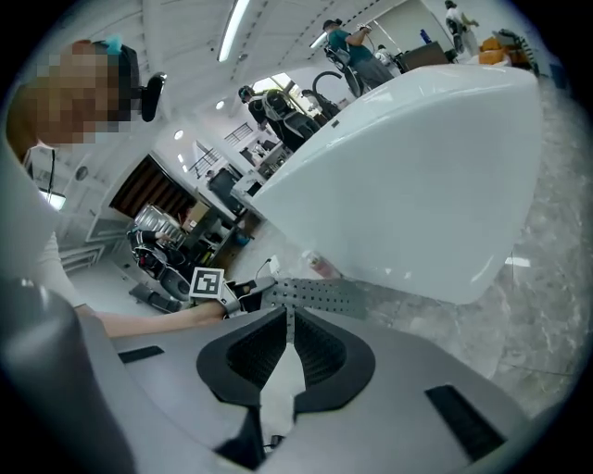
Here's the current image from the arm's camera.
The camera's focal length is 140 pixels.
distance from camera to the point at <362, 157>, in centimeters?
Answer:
That's 16.6 centimeters.
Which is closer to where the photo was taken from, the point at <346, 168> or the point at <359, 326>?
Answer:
Closer: the point at <359, 326>
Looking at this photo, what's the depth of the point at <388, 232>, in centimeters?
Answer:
About 25.8 centimeters.
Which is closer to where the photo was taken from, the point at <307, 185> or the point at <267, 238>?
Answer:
It looks like the point at <307, 185> is nearer.
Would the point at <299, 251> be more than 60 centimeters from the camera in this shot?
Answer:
Yes
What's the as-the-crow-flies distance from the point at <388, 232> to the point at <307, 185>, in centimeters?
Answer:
Around 19.7 centimeters, point to point.
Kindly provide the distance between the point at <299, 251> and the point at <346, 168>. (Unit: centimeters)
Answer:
That's roughly 95.0 centimeters.
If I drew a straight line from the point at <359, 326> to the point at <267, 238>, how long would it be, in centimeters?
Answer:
Just about 181.0 centimeters.
